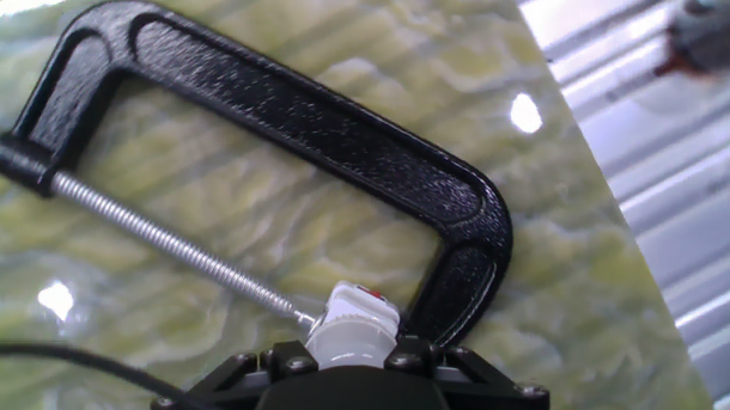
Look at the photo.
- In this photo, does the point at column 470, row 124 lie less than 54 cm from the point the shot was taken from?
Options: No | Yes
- Yes
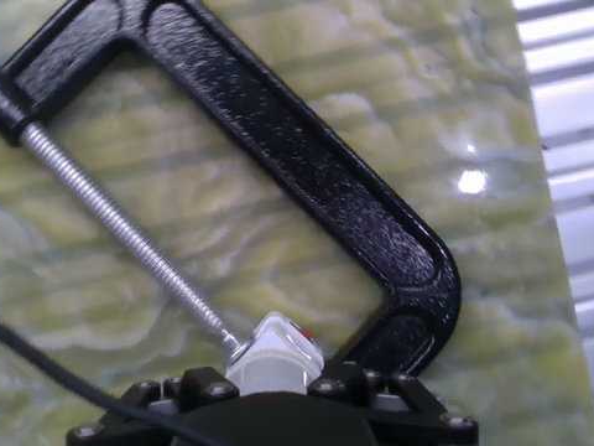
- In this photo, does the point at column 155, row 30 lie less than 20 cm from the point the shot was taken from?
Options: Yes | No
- No
